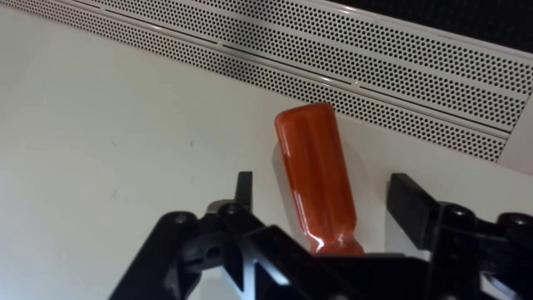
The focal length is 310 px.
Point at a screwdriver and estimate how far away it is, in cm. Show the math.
Location: (318, 179)
Edge pixels: (290, 189), (347, 176)
Apparent size = √((347 - 290)² + (189 - 176)²) = 58 px
Actual size ≈ 2.8 cm
Depth = focal length · actual size / apparent size = 310 · 2.8 / 58 = 15.0 cm
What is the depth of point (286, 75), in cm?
32.2
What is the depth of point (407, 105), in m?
0.30
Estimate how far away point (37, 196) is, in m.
0.21
